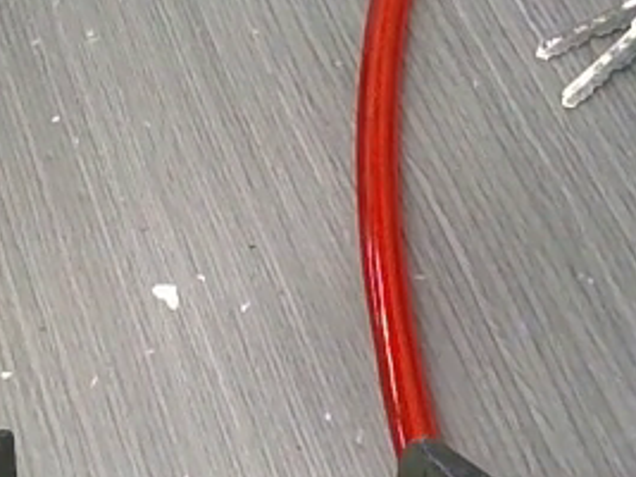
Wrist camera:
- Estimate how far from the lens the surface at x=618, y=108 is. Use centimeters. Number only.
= 30.0
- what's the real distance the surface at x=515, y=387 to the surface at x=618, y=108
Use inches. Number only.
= 3.6
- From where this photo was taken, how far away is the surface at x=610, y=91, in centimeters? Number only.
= 30.2
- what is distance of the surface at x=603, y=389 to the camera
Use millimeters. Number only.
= 272
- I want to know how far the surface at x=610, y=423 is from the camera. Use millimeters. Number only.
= 269
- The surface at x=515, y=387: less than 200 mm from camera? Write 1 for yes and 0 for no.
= 0
